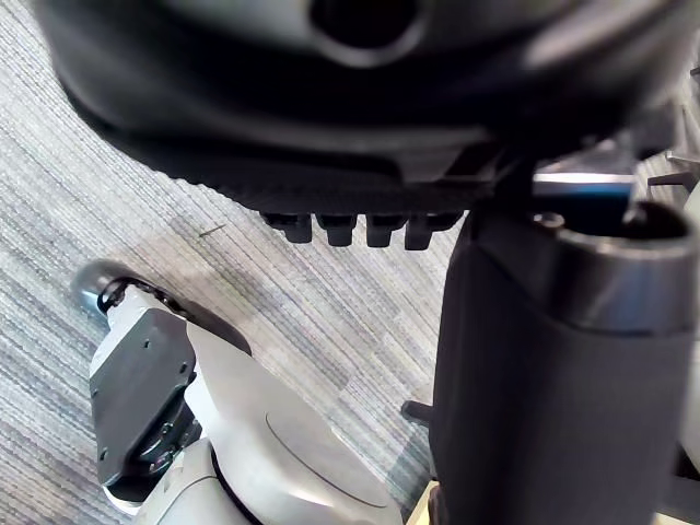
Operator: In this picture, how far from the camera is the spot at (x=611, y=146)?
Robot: 1.9 in
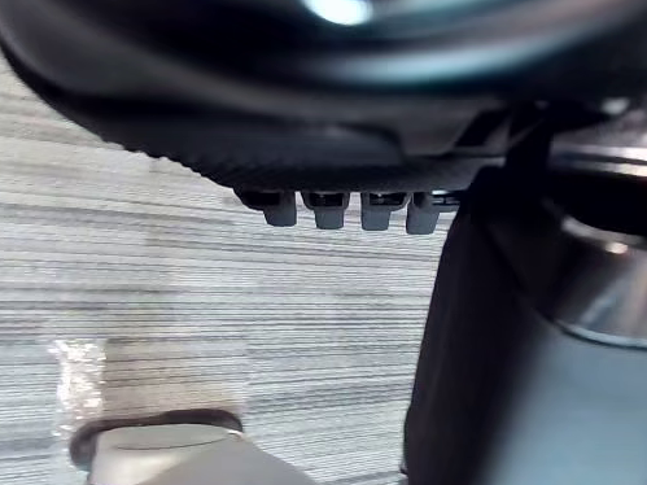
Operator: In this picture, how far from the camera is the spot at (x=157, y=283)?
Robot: 20.7 in
